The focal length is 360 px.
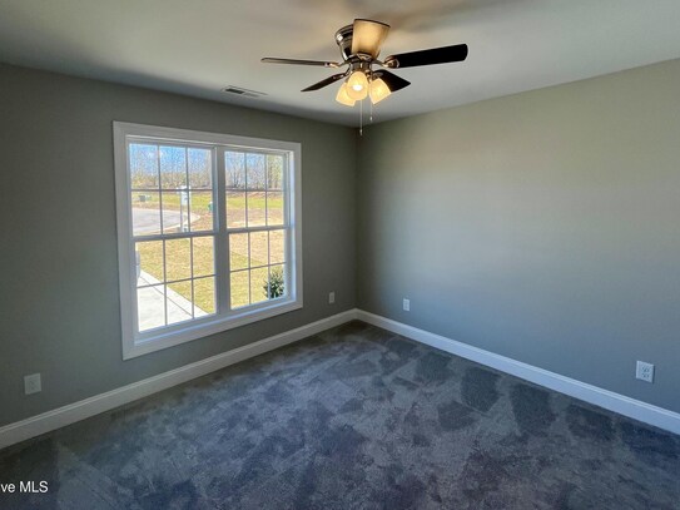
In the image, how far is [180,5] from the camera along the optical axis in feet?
5.27

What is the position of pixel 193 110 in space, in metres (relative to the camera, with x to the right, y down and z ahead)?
(-1.23, -1.21, 3.02)

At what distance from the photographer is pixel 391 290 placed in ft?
13.9

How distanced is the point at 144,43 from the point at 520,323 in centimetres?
342

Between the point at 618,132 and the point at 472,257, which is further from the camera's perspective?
the point at 472,257

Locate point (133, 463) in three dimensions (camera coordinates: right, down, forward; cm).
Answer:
(-124, 125, 215)

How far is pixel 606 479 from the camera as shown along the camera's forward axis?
2018 millimetres

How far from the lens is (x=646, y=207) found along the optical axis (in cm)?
246

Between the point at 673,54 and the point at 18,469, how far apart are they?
15.2 ft

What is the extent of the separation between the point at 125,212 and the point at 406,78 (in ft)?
7.57

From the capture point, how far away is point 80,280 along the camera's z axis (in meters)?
2.56

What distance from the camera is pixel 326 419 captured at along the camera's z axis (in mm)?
2589

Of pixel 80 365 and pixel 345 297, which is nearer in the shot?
pixel 80 365

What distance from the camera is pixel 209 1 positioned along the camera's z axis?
5.18 ft

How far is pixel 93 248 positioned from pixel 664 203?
3967mm

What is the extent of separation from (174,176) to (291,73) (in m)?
1.34

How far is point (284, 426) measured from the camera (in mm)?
2504

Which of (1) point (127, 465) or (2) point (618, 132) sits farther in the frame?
(2) point (618, 132)

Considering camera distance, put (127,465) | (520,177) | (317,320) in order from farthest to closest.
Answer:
1. (317,320)
2. (520,177)
3. (127,465)

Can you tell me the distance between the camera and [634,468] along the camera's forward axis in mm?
2100

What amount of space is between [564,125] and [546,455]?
2.35 meters

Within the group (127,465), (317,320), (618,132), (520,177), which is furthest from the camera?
(317,320)

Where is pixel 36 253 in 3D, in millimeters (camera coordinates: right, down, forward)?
(-2005, -7, 2375)
